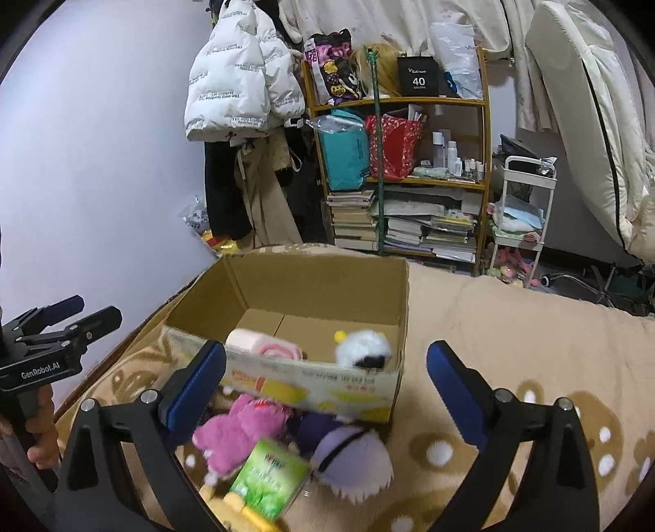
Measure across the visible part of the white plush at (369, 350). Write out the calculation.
True size ≈ 6.2 cm
Edge pixels: (335, 350), (391, 350)
Apparent size = 391 − 335 = 56 px
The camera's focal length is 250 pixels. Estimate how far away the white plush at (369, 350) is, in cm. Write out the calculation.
Distance from the camera = focal length × true size / apparent size = 250 × 6.2 / 56 = 27.7 cm
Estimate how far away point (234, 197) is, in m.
0.998
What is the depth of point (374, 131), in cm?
83.9
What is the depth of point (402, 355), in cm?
17.1
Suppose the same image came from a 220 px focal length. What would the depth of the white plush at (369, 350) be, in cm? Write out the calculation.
Distance from the camera = focal length × true size / apparent size = 220 × 6.2 / 56 = 24.4 cm
